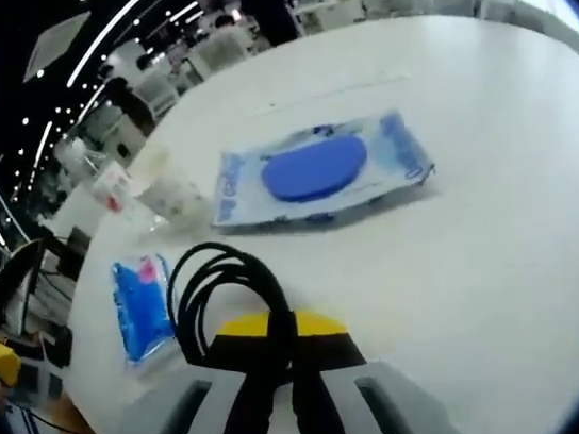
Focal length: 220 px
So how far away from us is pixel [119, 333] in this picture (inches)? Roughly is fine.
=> ~8 in
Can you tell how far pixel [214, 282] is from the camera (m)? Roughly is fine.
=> ~0.15 m
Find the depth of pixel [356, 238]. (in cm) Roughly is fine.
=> ~17 cm
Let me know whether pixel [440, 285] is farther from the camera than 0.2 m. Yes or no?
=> no
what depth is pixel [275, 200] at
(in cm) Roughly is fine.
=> ~21 cm
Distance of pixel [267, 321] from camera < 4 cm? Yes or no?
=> no
